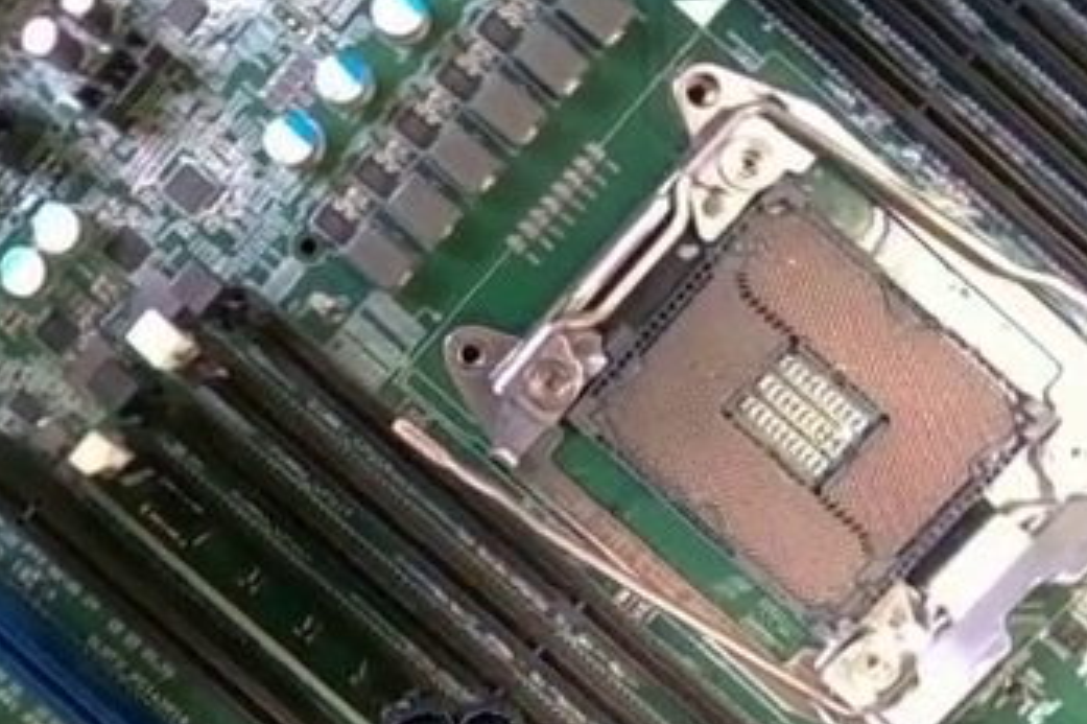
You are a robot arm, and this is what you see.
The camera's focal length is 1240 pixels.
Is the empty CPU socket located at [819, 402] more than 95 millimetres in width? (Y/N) N.
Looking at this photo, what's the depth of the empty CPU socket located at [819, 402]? Around 19.9 centimetres.
